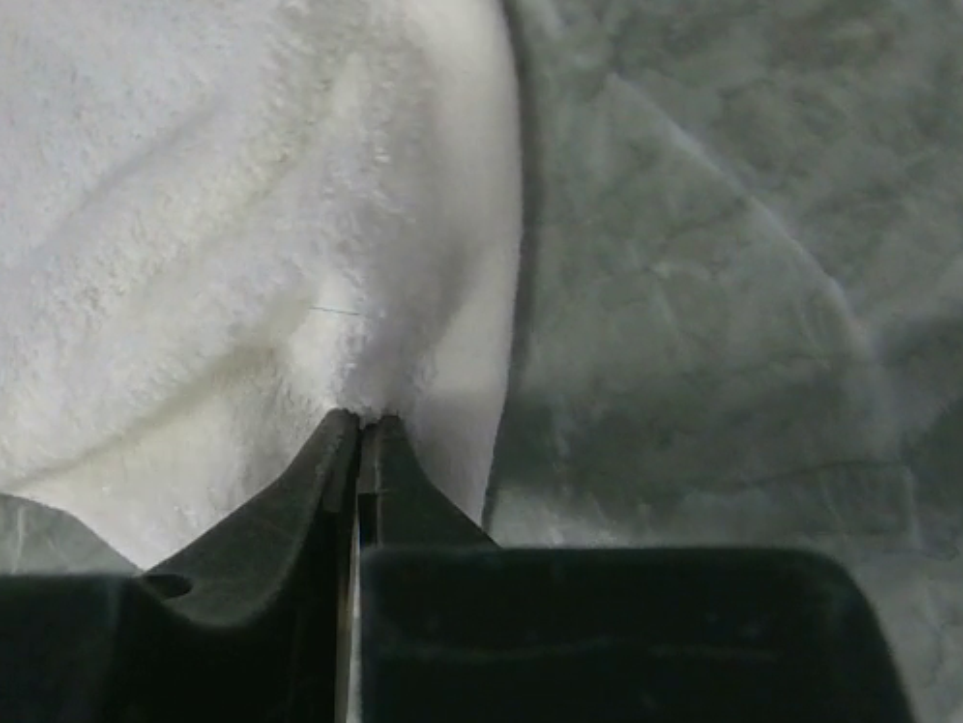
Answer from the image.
remaining TCP advance to the towel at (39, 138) (cm): 5.7
L/R of the towel w.r.t. gripper: left
